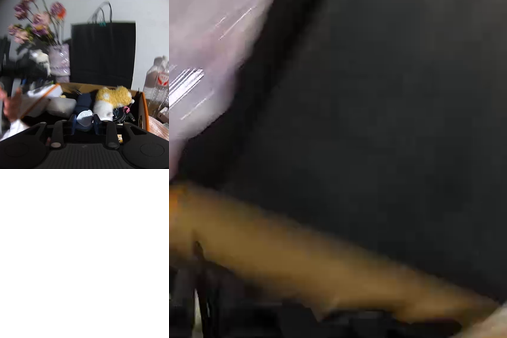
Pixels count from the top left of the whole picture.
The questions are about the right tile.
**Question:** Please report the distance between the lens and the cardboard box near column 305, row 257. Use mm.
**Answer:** 243

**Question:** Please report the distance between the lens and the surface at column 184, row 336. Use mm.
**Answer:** 87

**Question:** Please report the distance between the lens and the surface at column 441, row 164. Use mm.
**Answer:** 287

